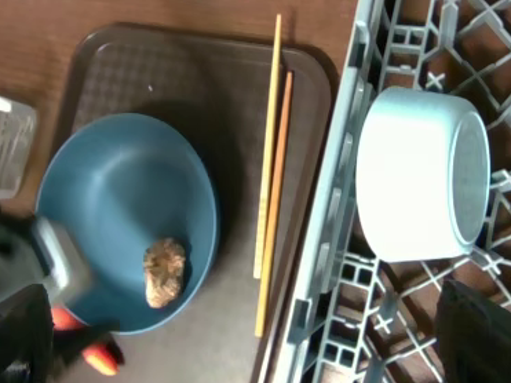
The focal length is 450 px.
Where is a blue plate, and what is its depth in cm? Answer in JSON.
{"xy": [128, 193], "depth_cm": 45.7}
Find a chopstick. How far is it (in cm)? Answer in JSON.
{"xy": [287, 92], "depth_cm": 41.1}
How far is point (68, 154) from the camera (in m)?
0.45
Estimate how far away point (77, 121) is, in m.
0.50
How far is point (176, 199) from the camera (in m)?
0.44
